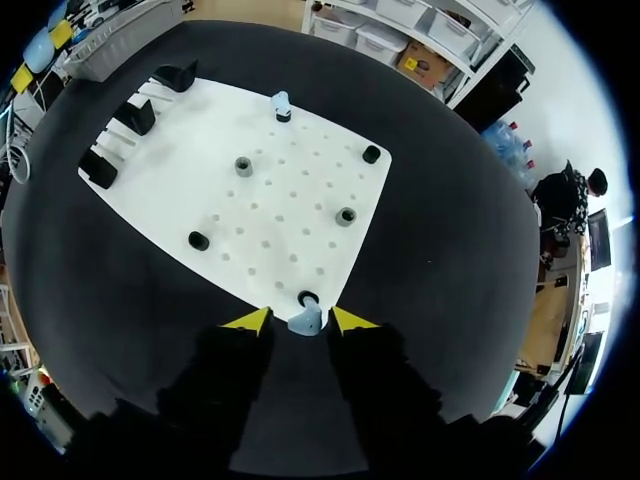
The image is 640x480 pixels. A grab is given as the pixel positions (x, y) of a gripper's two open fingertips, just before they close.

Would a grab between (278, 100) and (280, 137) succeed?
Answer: Yes

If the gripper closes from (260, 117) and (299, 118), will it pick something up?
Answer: Yes

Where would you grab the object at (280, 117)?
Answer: [[257, 117], [303, 118]]

